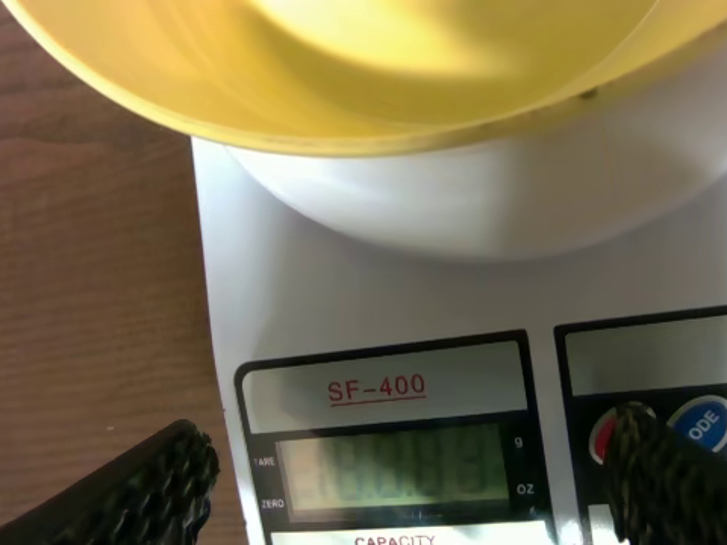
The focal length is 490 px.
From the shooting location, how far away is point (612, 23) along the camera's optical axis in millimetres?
82

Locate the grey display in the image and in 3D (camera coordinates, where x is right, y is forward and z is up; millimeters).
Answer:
(397, 465), at (8, 110, -43)

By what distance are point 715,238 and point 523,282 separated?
3.8 cm

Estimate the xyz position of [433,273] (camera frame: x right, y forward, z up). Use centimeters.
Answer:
(1.5, 10.5, 0.0)

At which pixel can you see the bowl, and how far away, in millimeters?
[329,76], 96 millimeters

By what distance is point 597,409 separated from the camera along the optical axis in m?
0.097

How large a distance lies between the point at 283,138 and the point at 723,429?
0.099 m

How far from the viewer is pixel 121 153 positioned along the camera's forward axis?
0.516ft

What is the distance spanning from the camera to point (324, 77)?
0.096 metres

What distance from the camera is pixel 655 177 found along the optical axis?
0.280 feet

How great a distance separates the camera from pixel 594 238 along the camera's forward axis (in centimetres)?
9.2

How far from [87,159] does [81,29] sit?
0.358ft

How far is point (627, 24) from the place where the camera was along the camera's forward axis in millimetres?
81

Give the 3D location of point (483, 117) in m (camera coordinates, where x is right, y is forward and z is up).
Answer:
(0.022, 0.088, 0.028)

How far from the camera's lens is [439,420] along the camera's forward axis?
10.7 cm

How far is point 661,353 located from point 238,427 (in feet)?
0.313

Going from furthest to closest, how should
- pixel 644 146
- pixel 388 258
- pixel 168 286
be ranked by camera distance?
1. pixel 168 286
2. pixel 388 258
3. pixel 644 146

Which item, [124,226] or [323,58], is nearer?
[323,58]

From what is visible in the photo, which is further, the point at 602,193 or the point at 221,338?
the point at 221,338
